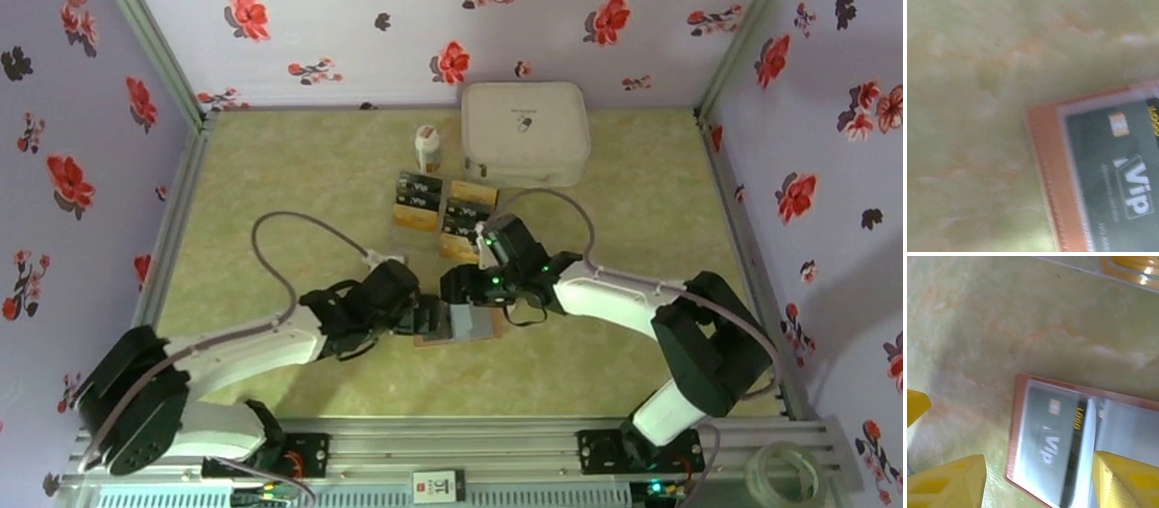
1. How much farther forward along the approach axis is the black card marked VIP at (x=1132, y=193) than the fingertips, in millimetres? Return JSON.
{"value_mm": 51}
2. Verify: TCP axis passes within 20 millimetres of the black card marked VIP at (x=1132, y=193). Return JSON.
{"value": false}
